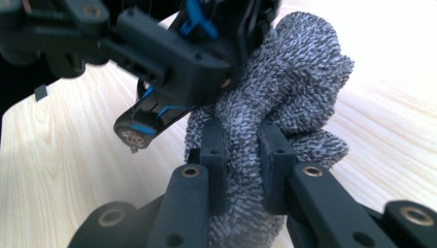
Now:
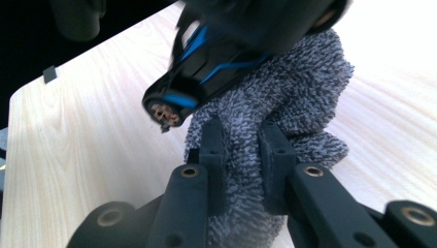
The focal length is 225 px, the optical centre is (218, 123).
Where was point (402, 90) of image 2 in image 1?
[349, 95]
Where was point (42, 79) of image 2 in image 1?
[34, 97]
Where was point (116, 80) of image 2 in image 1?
[103, 95]
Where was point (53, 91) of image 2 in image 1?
[43, 108]
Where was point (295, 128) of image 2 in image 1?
moved
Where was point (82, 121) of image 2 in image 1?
[71, 134]
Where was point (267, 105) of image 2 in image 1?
moved
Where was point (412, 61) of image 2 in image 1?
[358, 70]
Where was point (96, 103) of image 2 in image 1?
[84, 118]
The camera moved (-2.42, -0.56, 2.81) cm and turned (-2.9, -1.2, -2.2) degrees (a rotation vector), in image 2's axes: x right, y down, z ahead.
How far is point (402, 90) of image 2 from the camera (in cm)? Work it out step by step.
Match in image 1: (349, 95)
Lens distortion: small
Without the rotation = (349, 95) rotated by (2.9, 1.2, 2.2) degrees = (358, 88)
Parallax in x = 358 - 402 = -44 px
Pixels from centre = 358 - 218 = 140 px
Depth = (focal length · move right - pixels from centre · move ahead) / parallax = (225 · (-2.42) - 140 · 2.81) / (-44) = (-544.5 - 393.4) / (-44) = -937.9 / (-44) = 21.3 cm
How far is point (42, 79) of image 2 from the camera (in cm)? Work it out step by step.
Match in image 1: (34, 97)
Lens distortion: small
Without the rotation = (34, 97) rotated by (2.9, 1.2, 2.2) degrees = (42, 79)
Parallax in x = 42 - 42 = 0 px, too small to triangulate
Depth ≈ 38.8 cm
